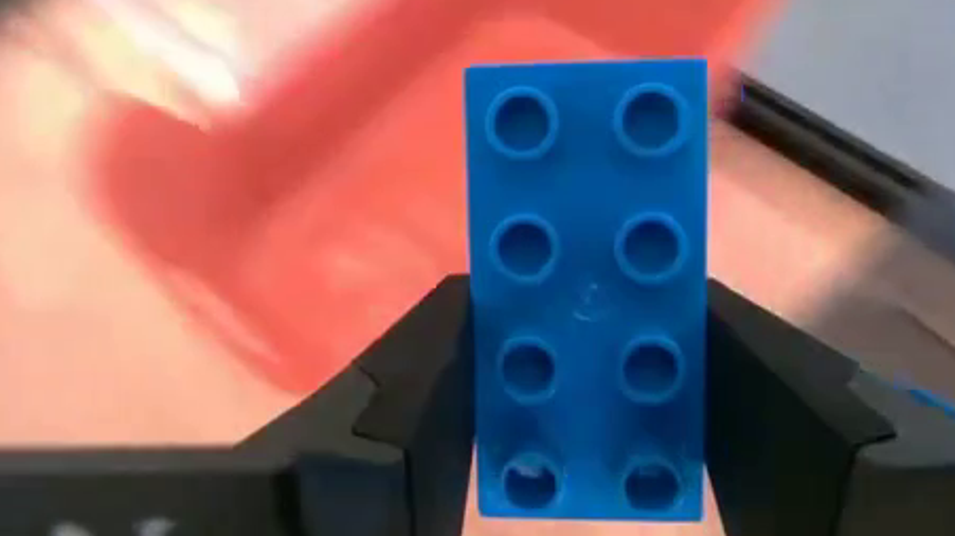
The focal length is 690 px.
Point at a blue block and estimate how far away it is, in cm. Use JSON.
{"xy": [589, 287], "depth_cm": 9.0}
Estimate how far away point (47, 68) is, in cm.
44.5
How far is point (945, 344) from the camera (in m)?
0.279
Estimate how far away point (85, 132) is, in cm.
41.5
